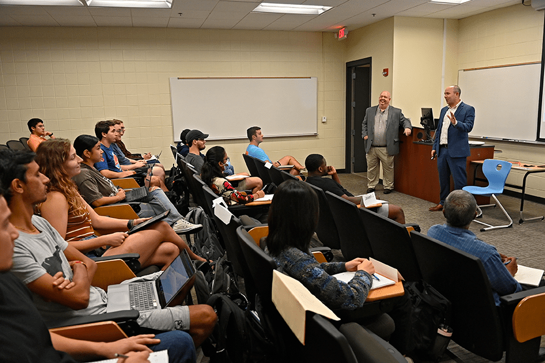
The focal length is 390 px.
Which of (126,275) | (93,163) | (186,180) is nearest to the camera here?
(126,275)

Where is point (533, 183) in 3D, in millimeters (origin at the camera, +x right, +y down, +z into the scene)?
(3808, 23, 5688)

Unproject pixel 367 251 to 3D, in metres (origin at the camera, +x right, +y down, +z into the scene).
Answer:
(0.61, 0.45, 2.52)

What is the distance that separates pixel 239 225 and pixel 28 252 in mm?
948

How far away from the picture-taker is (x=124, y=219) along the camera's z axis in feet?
9.34

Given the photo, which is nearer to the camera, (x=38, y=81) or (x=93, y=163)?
(x=93, y=163)

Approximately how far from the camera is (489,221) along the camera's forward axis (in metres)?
4.66

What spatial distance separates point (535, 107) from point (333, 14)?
333 cm

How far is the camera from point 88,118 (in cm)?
696

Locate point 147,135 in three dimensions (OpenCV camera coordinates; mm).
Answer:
(-2335, -863, 7262)

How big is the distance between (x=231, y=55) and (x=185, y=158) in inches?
128

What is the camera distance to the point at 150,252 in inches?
95.3

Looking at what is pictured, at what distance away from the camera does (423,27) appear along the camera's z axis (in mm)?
6738

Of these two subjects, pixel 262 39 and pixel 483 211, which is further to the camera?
pixel 262 39

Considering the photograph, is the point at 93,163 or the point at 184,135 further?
the point at 184,135

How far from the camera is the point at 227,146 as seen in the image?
7688mm

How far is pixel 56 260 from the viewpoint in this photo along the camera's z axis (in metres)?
1.64

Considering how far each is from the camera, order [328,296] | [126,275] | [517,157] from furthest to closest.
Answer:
[517,157]
[126,275]
[328,296]

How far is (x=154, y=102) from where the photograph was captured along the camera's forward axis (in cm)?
720

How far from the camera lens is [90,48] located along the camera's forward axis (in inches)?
265

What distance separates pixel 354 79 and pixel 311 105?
3.44 ft

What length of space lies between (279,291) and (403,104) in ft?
20.9

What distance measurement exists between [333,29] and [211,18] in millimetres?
2550
